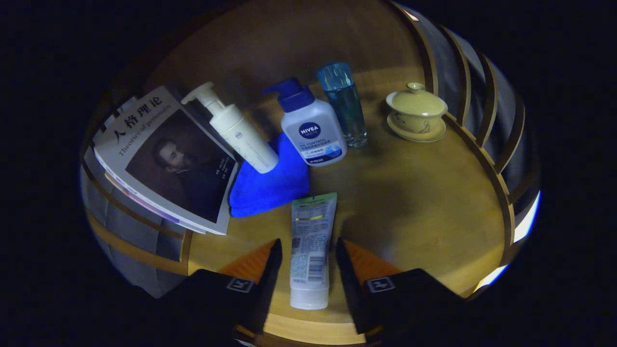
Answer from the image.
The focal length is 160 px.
Seen from the camera, the blue pump seen at <311, 130> lies at a depth of 17 centimetres.
The distance between the lens and the tube seen at <310, 248> is 14 centimetres.
The saucer seen at <411, 134> appears at a camera distance of 17 centimetres.
From the camera's viewpoint, the farther of the spot at <238, 199> and the white pump bottle seen at <238, 130> is the spot at <238, 199>.
Of the two, the folded blue cloth seen at <270, 185> and the wooden countertop seen at <424, 202>, the one nearest the camera is the wooden countertop.
The depth of the spot at <363, 290> is 6 centimetres.
From the spot at <226, 134> to the folded blue cloth seen at <270, 185> it is 10 centimetres.
